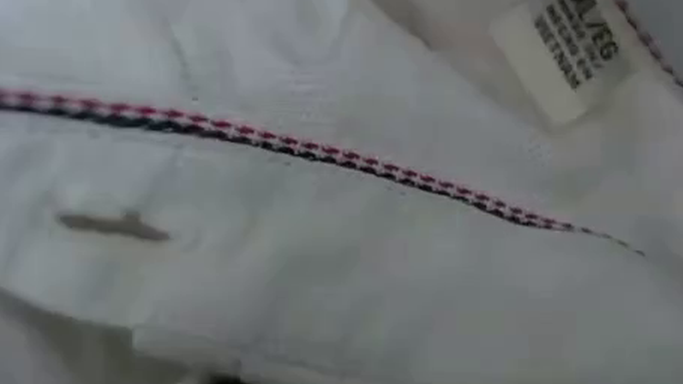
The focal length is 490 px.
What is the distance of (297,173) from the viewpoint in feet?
0.412

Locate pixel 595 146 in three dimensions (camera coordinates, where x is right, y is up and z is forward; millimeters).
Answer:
(81, 14, 156)

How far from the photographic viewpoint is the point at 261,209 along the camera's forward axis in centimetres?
12.2

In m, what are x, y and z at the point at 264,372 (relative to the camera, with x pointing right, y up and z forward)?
(-0.010, -0.024, 0.064)

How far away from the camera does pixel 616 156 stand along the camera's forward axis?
6.15 inches

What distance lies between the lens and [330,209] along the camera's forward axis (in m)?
0.125

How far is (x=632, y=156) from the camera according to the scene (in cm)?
15.7

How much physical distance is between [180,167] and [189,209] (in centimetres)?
1.1

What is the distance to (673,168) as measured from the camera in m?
0.156

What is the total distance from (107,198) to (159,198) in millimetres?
13

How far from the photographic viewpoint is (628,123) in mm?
159

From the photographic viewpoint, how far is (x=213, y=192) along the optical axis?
12.0cm

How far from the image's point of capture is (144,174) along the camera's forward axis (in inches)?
4.69

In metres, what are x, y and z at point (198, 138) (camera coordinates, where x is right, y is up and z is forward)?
(-0.035, 0.013, 0.121)
